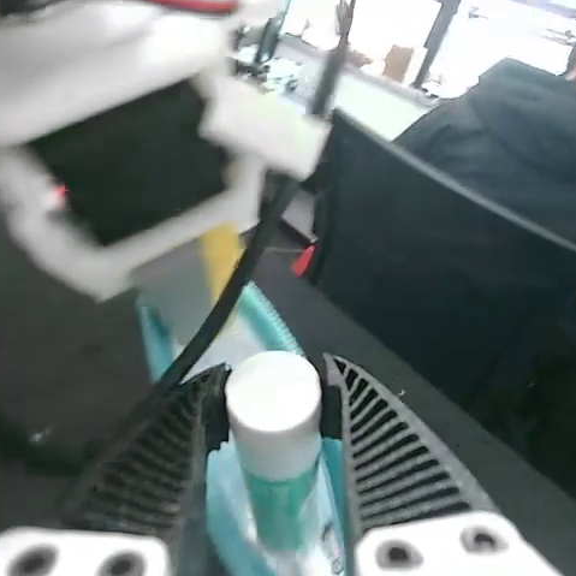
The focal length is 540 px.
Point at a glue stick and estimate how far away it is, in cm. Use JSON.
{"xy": [273, 389], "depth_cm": 11.9}
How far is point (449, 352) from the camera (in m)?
0.775
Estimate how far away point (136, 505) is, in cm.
8.3
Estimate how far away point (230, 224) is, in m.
0.127
